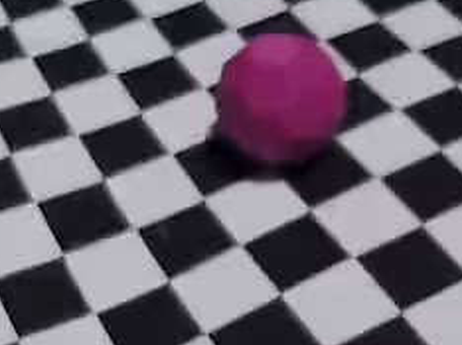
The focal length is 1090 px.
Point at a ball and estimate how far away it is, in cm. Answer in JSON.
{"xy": [281, 95], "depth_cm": 26.3}
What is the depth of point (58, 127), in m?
0.293
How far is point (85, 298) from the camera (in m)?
0.253
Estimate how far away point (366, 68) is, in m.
0.313
